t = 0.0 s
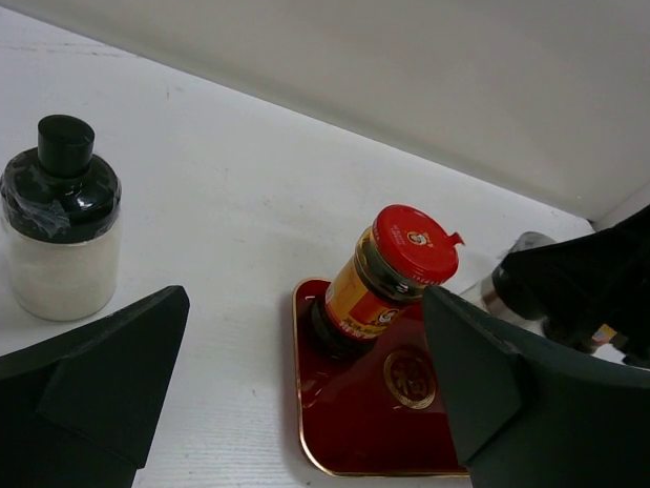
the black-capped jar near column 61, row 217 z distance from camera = 21 centimeters
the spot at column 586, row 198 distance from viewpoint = 81 centimeters
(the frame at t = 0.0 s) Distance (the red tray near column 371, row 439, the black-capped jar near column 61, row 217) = 27 centimeters
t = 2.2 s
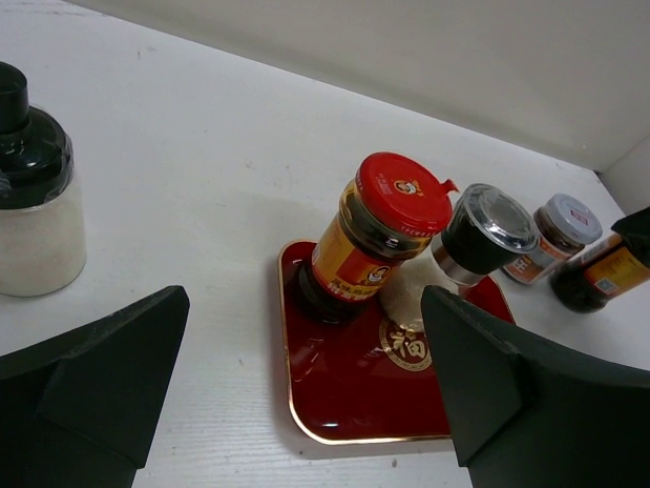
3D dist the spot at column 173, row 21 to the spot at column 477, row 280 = 50 centimeters
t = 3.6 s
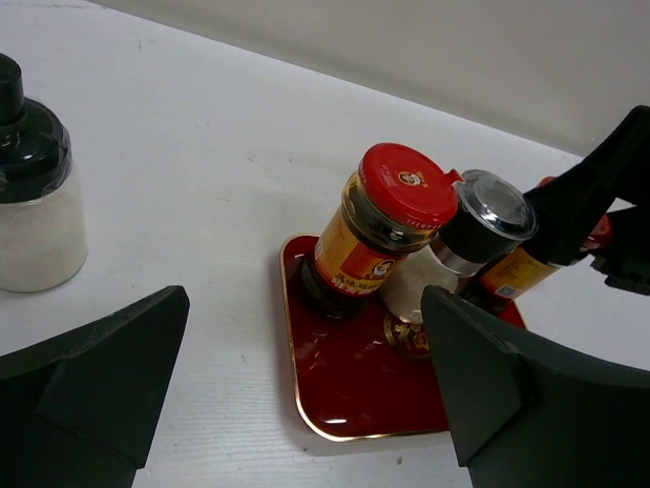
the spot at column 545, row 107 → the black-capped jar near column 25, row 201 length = 75 centimeters
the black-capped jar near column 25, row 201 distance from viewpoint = 20 centimeters
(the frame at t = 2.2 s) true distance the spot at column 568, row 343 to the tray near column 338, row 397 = 30 centimeters
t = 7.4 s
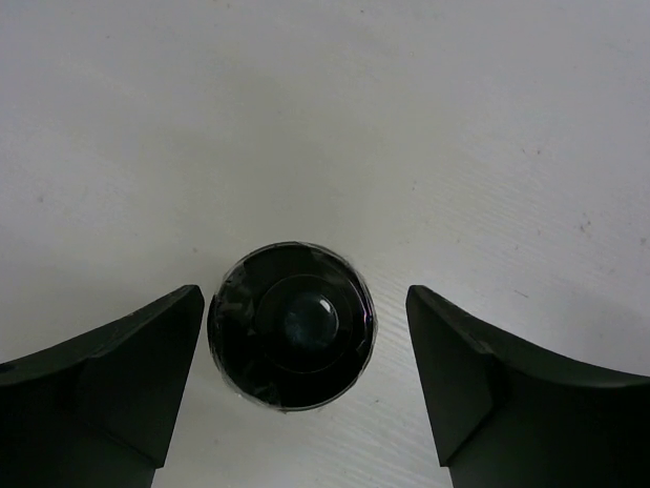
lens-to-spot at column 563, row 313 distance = 26 centimeters
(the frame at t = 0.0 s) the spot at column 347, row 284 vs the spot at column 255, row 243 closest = The spot at column 347, row 284
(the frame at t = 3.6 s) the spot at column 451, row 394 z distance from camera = 12 centimeters
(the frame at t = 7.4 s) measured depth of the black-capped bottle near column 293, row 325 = 13 centimeters
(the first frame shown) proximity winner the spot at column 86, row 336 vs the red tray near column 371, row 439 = The spot at column 86, row 336
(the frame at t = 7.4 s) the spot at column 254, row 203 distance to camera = 26 centimeters
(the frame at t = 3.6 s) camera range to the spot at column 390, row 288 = 34 centimeters
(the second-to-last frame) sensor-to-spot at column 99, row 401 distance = 9 centimeters
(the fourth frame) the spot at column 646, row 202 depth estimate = 29 centimeters
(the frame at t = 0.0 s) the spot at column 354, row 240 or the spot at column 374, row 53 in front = The spot at column 354, row 240
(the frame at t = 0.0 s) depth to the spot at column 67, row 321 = 28 centimeters
